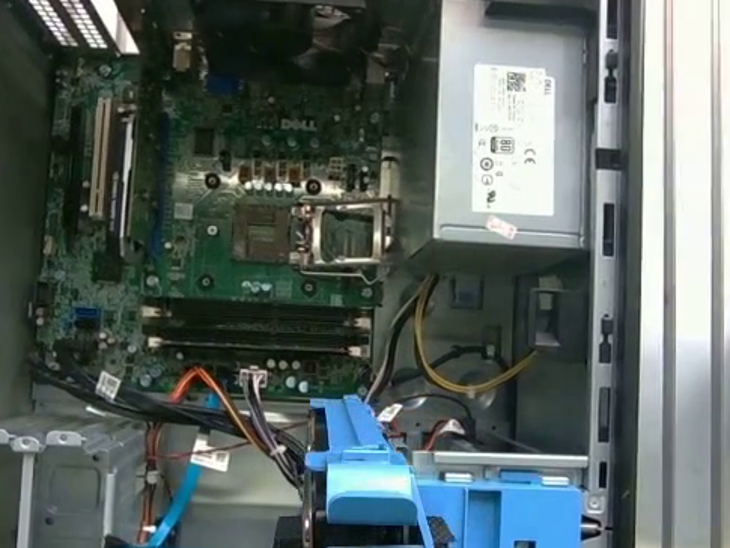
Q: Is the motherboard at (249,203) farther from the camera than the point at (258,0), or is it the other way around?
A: motherboard at (249,203)
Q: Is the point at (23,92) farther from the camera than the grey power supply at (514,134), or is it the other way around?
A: point at (23,92)
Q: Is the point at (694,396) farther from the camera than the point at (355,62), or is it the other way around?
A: point at (694,396)
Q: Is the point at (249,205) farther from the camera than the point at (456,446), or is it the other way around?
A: point at (249,205)
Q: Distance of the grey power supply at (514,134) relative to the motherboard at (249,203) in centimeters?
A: 20.0
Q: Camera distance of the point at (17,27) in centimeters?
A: 37.9
